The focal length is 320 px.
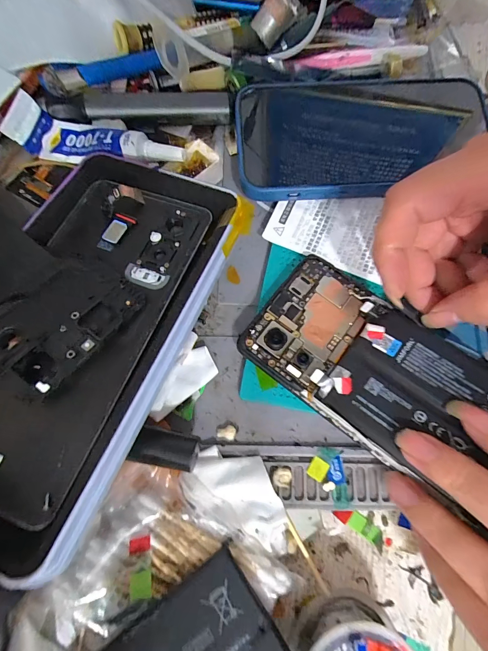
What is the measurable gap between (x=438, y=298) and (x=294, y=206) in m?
0.10

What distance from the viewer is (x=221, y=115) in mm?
225

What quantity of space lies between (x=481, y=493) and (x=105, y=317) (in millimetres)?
172

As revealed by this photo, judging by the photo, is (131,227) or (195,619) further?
(131,227)

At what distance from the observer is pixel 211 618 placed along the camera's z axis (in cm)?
12.5

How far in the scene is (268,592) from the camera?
0.441ft

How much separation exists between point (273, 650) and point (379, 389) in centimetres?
11.9

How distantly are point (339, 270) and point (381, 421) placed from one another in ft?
0.29

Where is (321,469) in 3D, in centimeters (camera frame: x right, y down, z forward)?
(4.1, 7.6, 16.3)

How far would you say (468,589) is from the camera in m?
0.12

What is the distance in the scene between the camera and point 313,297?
183mm

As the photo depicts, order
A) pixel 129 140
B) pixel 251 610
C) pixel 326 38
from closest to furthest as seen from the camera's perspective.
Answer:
pixel 251 610
pixel 129 140
pixel 326 38

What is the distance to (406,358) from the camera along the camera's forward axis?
0.539ft

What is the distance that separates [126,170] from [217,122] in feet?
0.27

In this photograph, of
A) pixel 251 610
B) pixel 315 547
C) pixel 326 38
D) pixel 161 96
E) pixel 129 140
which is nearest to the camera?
pixel 251 610

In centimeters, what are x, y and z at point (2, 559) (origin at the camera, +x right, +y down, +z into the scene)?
(-8.3, 8.1, 10.9)

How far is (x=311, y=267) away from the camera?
0.622ft

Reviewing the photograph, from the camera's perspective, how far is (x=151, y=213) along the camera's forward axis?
0.18 meters

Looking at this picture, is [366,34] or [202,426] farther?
[366,34]

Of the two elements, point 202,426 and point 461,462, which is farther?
point 202,426

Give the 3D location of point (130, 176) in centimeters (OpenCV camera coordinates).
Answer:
(-6.4, -8.3, 18.7)

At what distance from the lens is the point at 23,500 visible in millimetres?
121

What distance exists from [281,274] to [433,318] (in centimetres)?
8.7
